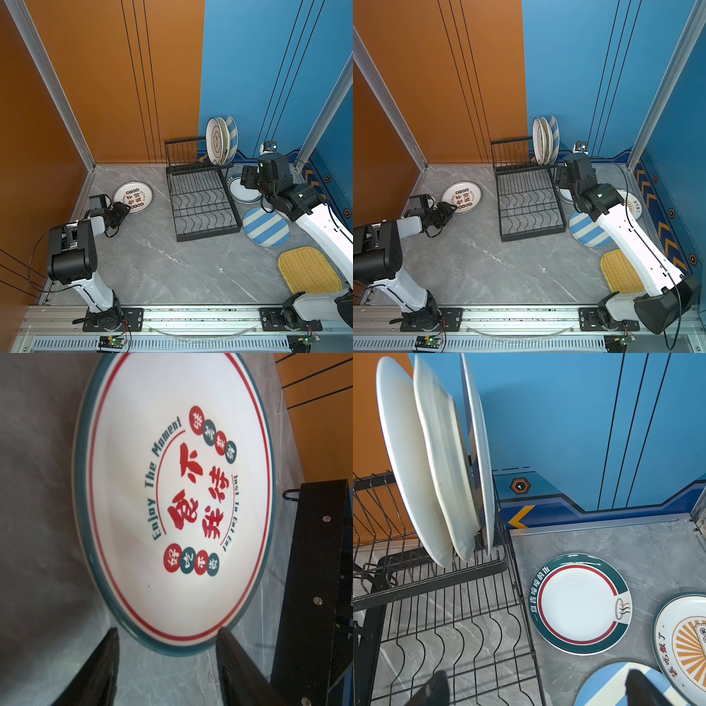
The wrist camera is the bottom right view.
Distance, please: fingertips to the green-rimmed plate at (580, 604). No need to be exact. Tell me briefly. Roughly 39 centimeters.
